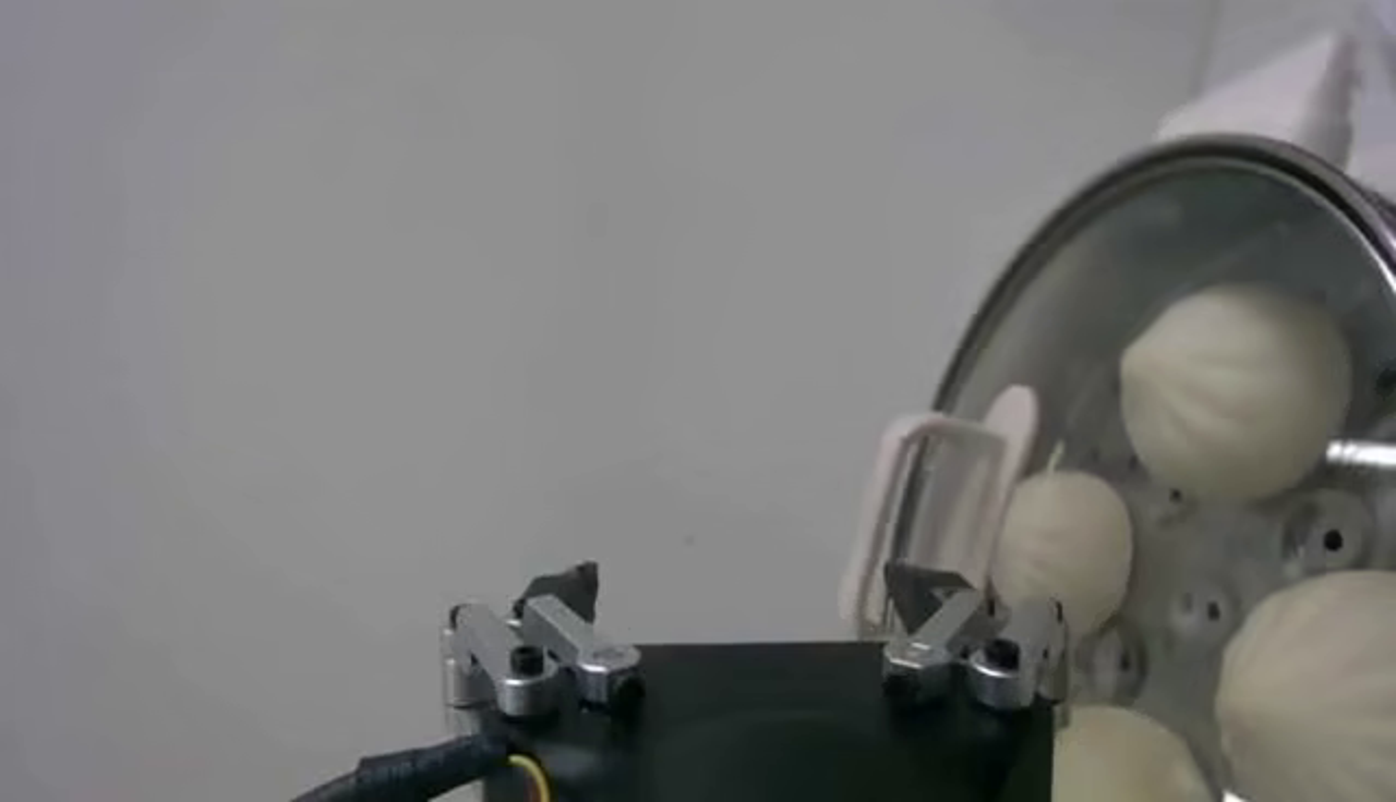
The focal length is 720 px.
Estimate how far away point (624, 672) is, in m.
0.154
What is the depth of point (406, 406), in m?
0.556
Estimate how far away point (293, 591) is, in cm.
55.8
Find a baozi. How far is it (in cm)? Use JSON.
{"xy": [1237, 367], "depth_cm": 23.3}
